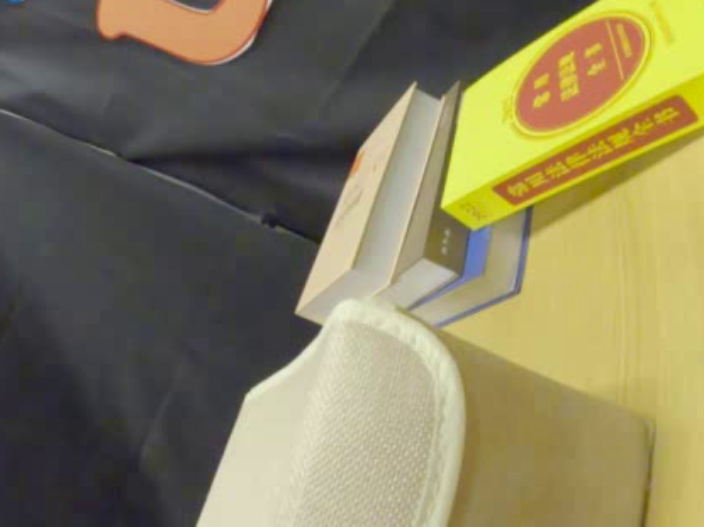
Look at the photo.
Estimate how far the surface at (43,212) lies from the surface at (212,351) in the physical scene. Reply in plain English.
About 51.6 cm.
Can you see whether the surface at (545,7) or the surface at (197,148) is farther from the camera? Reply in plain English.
Farther: the surface at (197,148)
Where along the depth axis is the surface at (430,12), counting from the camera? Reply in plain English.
About 67.5 cm from the camera.
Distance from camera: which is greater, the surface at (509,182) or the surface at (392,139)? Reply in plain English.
the surface at (392,139)
